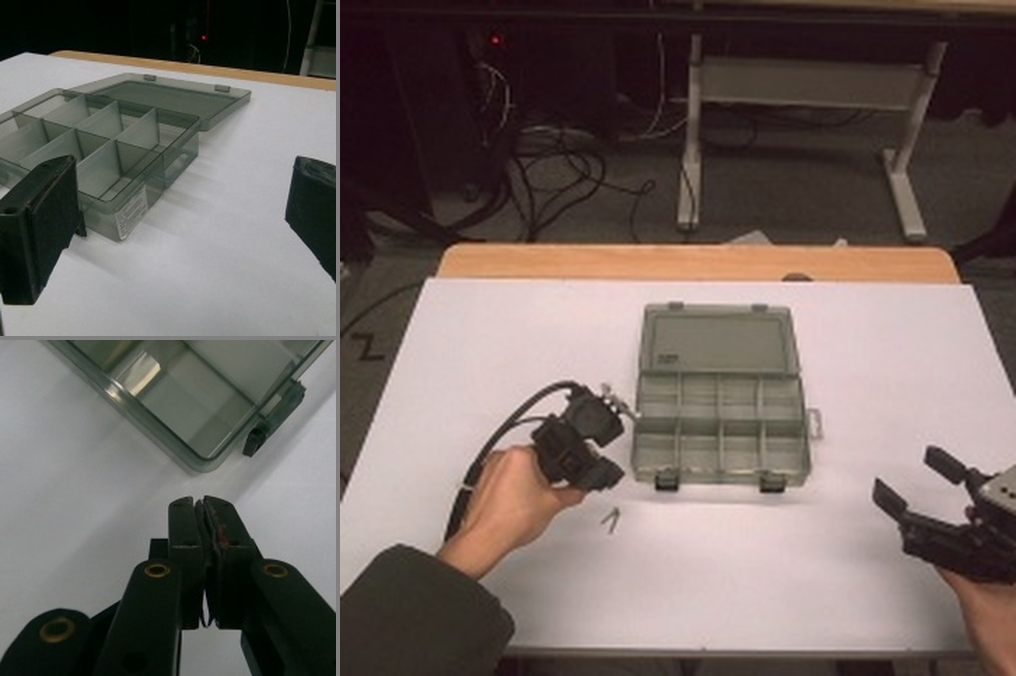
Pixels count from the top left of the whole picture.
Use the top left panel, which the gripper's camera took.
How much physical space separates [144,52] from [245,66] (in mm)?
583

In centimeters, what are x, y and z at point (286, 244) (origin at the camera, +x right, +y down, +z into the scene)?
(8.1, 5.3, 21.1)

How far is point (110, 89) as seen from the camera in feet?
1.45

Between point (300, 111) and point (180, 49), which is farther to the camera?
point (180, 49)

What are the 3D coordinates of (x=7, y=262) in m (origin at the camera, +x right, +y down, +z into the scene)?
(-0.036, 0.021, 0.066)

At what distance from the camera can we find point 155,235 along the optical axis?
22.2cm

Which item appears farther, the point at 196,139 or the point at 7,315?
the point at 196,139

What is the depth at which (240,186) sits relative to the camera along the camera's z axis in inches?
10.30

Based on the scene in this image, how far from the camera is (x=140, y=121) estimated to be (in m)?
0.28

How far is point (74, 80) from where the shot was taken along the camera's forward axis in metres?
0.50

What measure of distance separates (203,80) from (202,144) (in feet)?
0.59

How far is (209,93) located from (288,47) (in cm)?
142.7

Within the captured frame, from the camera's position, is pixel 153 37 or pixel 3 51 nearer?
pixel 3 51

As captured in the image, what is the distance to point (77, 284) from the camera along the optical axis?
193 mm

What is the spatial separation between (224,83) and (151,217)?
0.921 ft

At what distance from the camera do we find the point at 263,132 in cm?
33.0

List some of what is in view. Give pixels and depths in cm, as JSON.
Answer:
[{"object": "box", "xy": [94, 140], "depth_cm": 26.9}]

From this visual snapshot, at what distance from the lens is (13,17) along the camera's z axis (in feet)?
3.58
